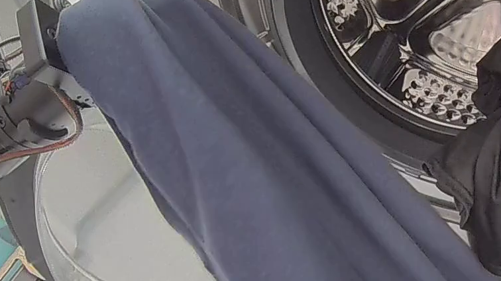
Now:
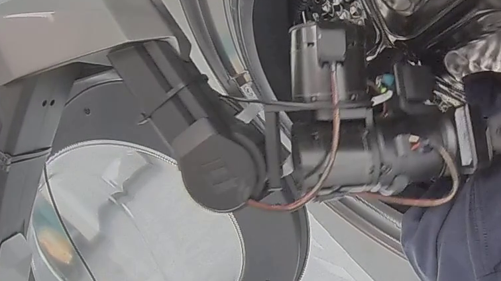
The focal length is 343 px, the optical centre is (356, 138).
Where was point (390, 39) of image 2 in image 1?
[380, 23]
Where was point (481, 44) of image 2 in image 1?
[465, 21]
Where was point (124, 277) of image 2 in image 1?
[133, 248]
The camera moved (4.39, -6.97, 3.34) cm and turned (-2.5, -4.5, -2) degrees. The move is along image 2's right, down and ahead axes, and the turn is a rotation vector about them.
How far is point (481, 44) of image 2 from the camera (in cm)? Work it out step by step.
In image 1: (465, 21)
Lens distortion: too large to triangulate
Depth by eye ≈ 47.8 cm
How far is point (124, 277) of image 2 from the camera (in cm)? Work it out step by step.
In image 1: (133, 248)
Lens distortion: too large to triangulate
Depth by eye ≈ 39.0 cm
